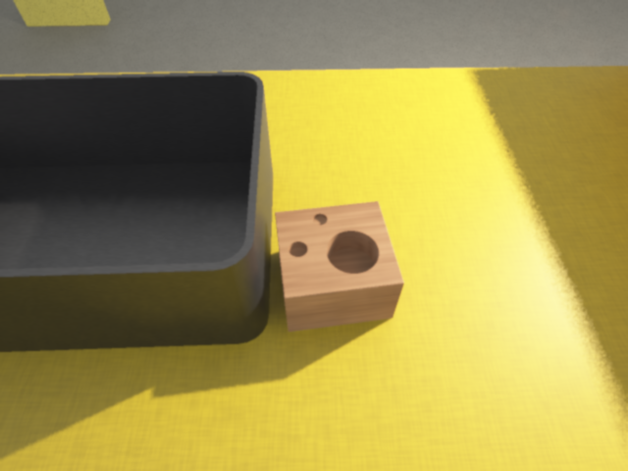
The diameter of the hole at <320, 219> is 0.014 metres.
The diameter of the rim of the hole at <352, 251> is 0.045 metres.
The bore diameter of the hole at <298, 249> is 0.017 metres.
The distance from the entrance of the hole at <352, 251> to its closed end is 0.027 metres.
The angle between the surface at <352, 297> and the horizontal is 90 degrees.
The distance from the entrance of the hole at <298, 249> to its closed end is 0.008 metres.
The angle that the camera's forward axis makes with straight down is 37 degrees.
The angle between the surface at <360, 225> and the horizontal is 0 degrees.
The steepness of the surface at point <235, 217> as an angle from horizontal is 0 degrees.
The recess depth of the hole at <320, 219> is 0.004 metres.
